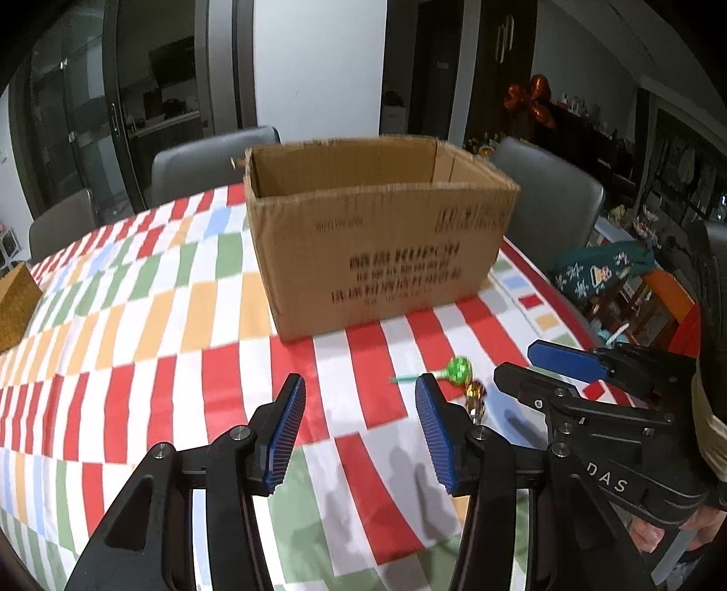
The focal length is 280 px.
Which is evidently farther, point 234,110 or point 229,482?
point 234,110

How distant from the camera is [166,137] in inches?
83.45

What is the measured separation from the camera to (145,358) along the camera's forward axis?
0.24 meters

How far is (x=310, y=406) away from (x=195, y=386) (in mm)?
115

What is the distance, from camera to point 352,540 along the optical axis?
0.493ft

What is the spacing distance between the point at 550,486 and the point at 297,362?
0.23 m

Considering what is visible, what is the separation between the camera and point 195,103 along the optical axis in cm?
211.1

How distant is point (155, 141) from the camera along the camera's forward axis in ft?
6.83

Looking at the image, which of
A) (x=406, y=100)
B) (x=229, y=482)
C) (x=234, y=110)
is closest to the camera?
(x=229, y=482)

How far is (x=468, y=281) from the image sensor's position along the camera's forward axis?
0.29m

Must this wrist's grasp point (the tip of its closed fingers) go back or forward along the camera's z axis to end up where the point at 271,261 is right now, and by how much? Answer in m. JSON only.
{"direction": "forward", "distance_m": 0.057}

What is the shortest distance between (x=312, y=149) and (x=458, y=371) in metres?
0.27

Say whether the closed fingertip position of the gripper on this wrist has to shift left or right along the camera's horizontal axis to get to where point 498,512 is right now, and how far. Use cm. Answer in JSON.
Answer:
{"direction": "right", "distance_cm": 3.2}

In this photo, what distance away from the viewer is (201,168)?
22.33 inches

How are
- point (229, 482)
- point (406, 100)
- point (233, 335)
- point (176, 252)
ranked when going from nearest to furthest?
point (229, 482) → point (233, 335) → point (176, 252) → point (406, 100)

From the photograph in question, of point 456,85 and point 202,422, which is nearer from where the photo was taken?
point 202,422

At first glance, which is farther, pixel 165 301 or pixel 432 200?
pixel 165 301

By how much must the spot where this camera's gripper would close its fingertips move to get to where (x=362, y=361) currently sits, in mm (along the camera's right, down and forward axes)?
(2, 14, 127)

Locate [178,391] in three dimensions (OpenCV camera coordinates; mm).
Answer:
(-175, 79, 221)

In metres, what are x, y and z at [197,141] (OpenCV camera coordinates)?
(-0.431, -0.446, 0.549)

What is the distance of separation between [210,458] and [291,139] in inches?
54.68

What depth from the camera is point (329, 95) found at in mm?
1011

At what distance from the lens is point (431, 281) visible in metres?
0.26

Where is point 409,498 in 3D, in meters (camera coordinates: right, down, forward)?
(0.037, 0.142, 0.174)

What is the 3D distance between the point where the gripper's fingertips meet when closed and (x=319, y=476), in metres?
0.11

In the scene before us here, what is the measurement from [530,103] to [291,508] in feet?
9.51

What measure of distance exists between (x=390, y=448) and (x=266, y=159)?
301mm
